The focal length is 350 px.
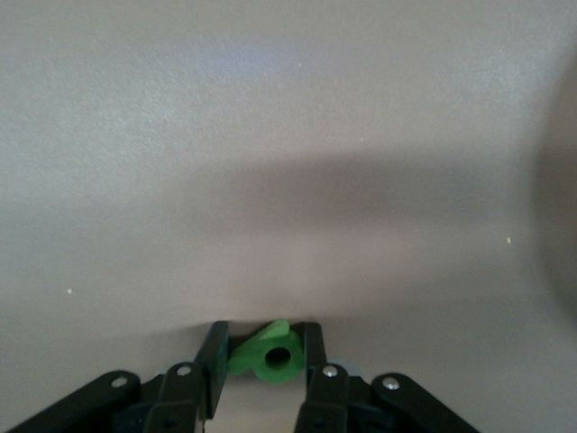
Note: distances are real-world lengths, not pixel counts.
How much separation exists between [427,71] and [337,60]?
0.04 meters

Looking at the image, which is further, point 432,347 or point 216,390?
point 432,347

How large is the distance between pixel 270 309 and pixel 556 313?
0.13 meters

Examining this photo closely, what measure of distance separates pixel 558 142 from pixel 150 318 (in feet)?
0.62

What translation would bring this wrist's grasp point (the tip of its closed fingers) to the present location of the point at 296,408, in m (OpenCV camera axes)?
(0.013, 0.030, -0.001)

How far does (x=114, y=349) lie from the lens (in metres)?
0.16

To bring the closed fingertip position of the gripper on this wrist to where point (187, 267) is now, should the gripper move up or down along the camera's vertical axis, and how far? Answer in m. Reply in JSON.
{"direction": "up", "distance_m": 0.038}

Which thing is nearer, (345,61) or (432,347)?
(345,61)

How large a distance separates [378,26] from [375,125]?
3.7cm

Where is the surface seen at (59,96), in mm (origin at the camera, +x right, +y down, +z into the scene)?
(-93, -49, 139)

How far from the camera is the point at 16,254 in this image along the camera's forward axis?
5.95 inches

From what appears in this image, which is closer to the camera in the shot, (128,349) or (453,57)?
(453,57)

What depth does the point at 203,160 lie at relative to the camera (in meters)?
0.14

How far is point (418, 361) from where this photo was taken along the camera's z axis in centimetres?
15.8

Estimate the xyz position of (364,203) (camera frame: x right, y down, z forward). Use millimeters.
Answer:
(31, -6, 145)

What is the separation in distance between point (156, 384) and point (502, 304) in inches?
5.70

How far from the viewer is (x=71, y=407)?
0.10 m

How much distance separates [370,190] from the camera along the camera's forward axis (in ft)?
0.47

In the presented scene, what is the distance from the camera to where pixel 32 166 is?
0.14 meters

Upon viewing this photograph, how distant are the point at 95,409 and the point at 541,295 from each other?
0.17m

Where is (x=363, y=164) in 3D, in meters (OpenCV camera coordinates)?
(0.030, -0.022, 0.143)

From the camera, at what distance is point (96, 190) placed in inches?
5.74

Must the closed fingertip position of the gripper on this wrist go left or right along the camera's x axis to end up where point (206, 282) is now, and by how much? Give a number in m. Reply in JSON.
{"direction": "left", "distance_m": 0.026}

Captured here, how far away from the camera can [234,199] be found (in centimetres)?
14.6

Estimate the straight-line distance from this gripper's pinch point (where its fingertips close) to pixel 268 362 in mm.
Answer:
13
